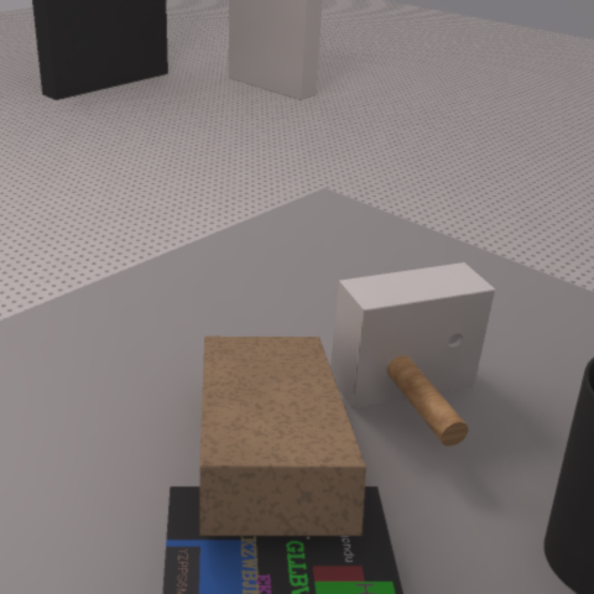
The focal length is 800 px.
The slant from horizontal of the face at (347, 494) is 76°.
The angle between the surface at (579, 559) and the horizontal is 87°.
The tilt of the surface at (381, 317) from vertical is 0°.
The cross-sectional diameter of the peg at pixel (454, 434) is 0.016 meters.
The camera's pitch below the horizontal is 31°.
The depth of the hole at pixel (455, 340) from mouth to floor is 0.003 meters.
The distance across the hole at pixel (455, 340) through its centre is 0.009 meters.
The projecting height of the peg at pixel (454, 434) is 0.061 meters.
